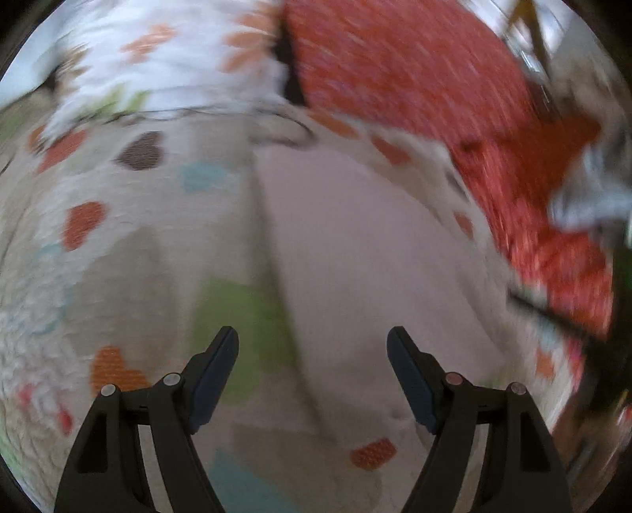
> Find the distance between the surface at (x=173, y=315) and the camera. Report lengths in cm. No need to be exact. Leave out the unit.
15
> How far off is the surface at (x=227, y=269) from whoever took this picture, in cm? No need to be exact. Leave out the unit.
19
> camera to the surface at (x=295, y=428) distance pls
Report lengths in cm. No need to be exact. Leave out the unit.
14
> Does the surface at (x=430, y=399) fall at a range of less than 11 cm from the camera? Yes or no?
yes
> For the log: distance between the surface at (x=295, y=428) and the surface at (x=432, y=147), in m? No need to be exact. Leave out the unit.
0.62
